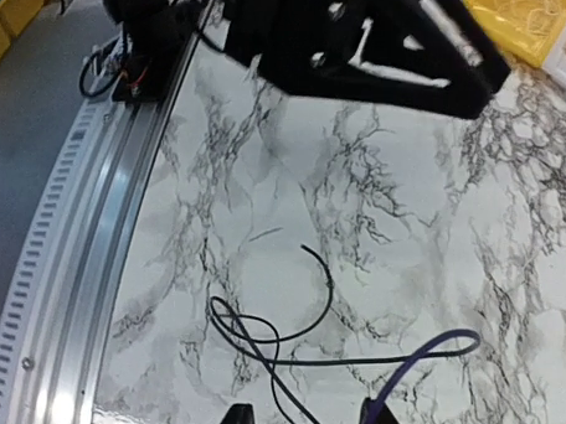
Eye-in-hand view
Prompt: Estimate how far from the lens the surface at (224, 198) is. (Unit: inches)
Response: Around 14.7 inches.

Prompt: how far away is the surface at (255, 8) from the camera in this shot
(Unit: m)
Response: Around 0.153 meters.

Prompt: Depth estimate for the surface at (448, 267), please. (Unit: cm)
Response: Around 31.3 centimeters.

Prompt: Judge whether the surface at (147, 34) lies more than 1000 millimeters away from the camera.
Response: Nope.

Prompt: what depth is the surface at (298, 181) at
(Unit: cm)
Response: Around 37.3 centimeters.

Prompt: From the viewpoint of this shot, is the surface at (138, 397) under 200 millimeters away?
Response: Nope.

